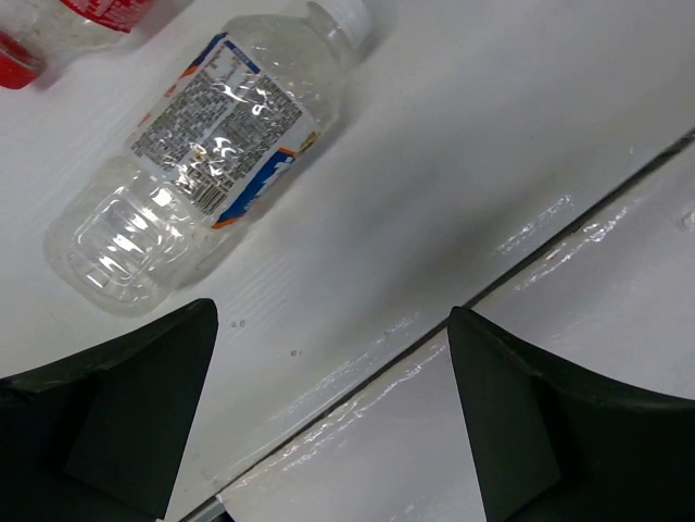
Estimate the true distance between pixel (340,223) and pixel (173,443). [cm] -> 17.4
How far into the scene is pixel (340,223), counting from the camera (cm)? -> 26.7
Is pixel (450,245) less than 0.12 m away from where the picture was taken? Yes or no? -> no
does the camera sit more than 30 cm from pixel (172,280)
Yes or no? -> no
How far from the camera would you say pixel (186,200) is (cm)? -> 19.5
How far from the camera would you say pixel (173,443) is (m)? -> 0.115
